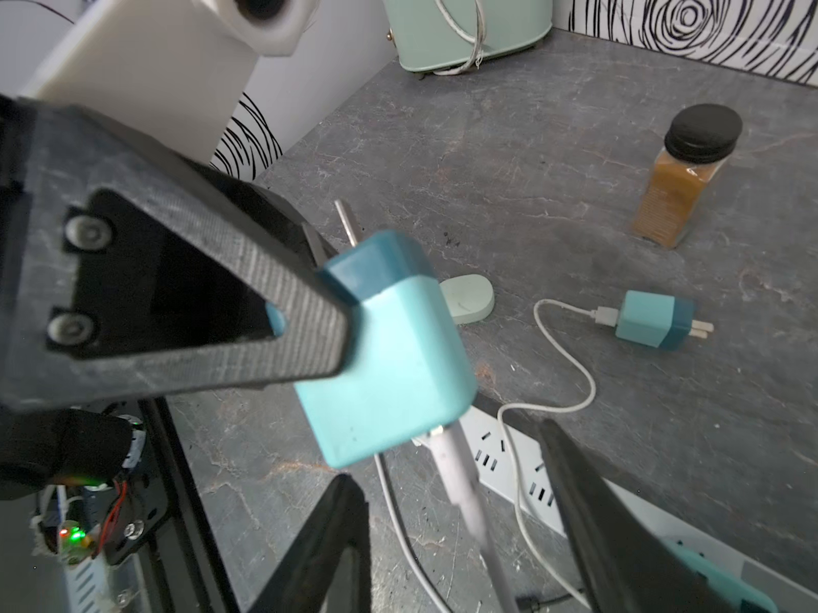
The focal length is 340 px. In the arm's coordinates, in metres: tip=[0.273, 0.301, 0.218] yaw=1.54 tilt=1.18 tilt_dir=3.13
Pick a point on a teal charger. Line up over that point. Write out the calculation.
Teal charger: pixel (385, 366)
Where the gripper would land: (458, 577)
Error right in the image ~ -0.014 m
Error up in the image ~ 0.021 m
Image right, in the arm's axes = (cos(yaw), sin(yaw)) = (cos(1.54), sin(1.54)) = (0.031, 1.000)
Image up, in the arm's axes = (-sin(yaw), cos(yaw)) = (-1.000, 0.031)
Move = error right * image right + error up * image up = -0.014 * (0.031, 1.000) + 0.021 * (-1.000, 0.031) = (-0.021, -0.013) m
Goal = tip + move = (0.273, 0.301) + (-0.021, -0.013) = (0.252, 0.288) m
Distance to move = sqrt((-0.021)**2 + (-0.013)**2) = 0.025 m
Lined up to begin with (within 0.02 m)? 0.025 >= 0.02, so no
